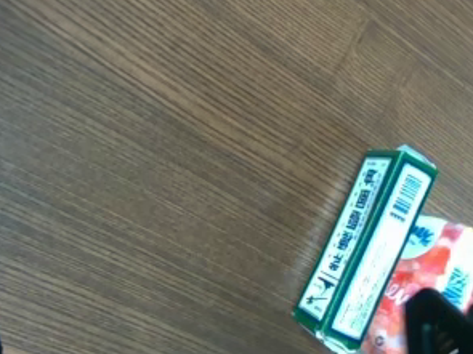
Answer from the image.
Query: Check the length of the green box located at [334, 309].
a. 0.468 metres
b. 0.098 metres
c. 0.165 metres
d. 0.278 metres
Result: b
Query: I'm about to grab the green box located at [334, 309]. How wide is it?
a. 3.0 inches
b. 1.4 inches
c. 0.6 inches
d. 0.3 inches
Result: b
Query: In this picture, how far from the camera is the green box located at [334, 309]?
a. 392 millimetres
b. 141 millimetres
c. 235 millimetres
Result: c
